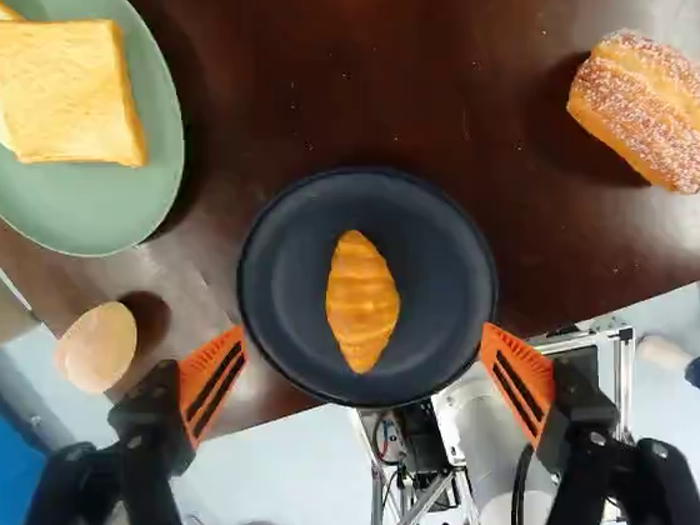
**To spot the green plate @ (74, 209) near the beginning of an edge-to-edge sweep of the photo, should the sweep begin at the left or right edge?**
Left

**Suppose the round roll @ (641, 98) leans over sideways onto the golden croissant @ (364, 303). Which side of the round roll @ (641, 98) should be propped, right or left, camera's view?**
Left

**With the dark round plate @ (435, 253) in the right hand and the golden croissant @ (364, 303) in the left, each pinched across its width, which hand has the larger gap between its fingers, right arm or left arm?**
Right arm

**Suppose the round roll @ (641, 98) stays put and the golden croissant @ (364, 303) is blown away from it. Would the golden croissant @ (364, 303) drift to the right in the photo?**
No

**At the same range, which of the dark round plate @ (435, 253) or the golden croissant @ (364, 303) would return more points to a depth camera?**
The dark round plate

